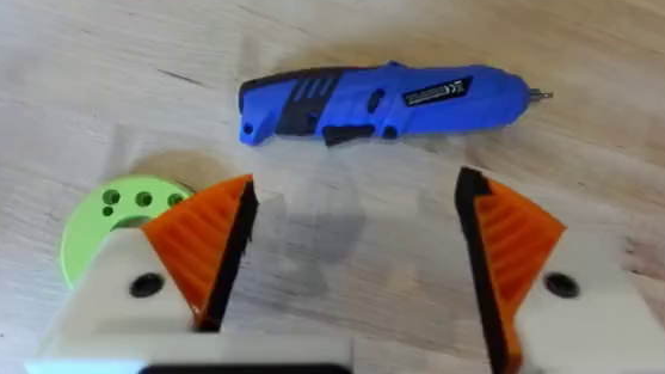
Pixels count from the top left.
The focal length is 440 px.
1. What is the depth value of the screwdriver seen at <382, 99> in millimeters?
I'd say 291mm.
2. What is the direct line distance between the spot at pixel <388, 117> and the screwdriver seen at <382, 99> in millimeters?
It comes to 13mm.
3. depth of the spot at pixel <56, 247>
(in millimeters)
I'd estimate 295mm.
